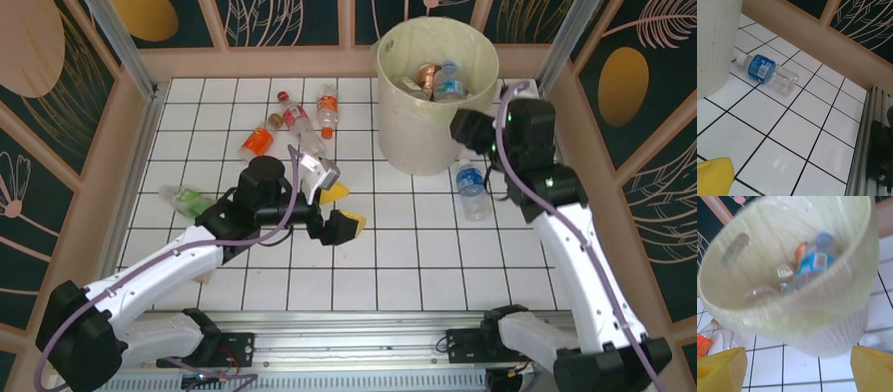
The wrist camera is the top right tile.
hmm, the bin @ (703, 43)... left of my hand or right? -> left
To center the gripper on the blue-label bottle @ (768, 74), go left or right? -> left
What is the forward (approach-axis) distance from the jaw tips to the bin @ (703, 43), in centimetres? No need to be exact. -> 20 cm
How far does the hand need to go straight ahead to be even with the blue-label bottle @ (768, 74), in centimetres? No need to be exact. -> 34 cm
